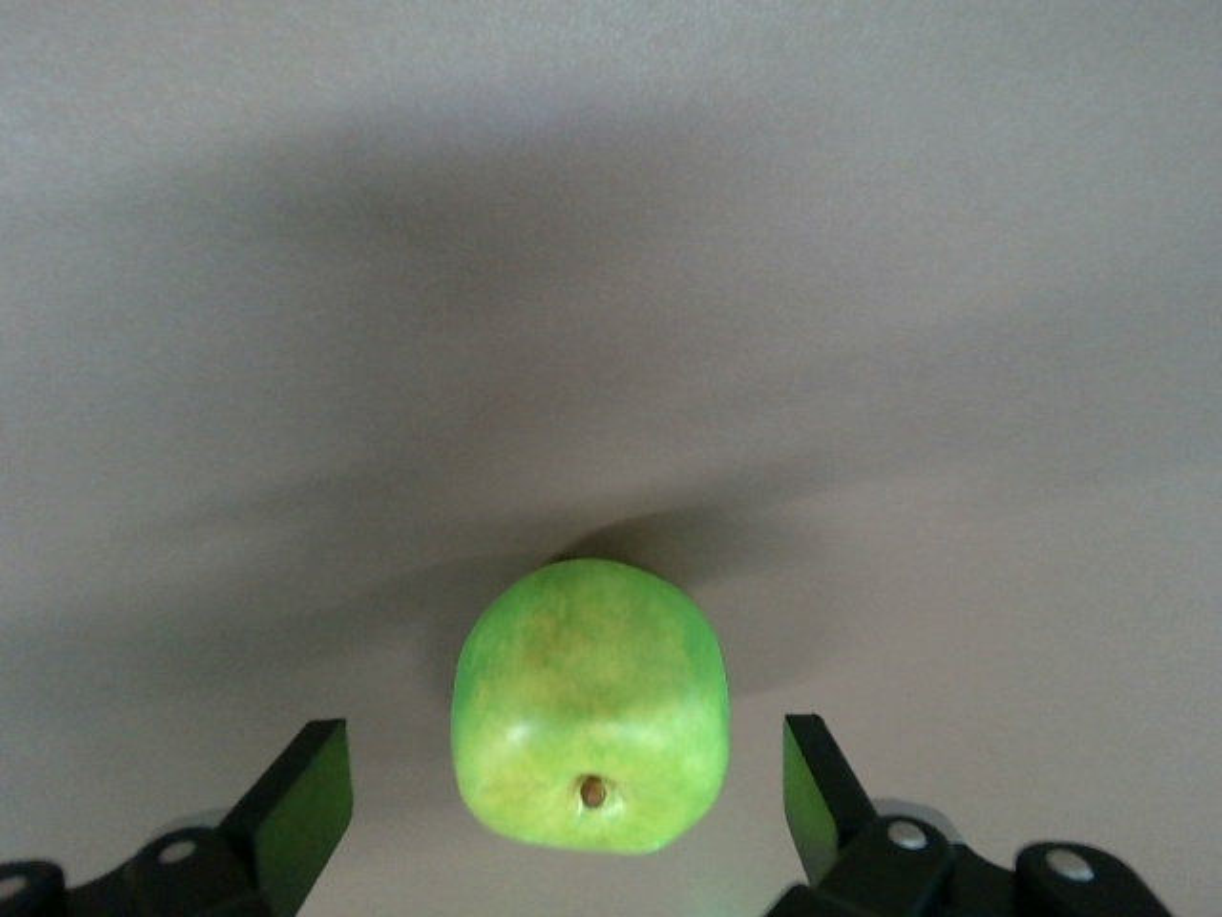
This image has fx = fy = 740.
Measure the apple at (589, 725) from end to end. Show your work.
Real span ≈ 8.0 cm
Edges: (589, 560), (589, 849)
Apparent span = 849 - 560 = 289 px
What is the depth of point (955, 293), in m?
0.20
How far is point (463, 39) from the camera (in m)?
0.16
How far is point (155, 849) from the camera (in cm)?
10.3
